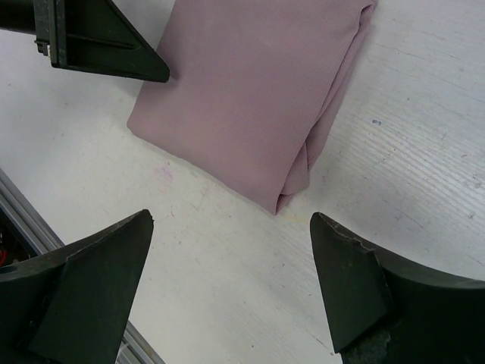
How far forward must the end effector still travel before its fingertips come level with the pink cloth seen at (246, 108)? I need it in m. 0.135 meters
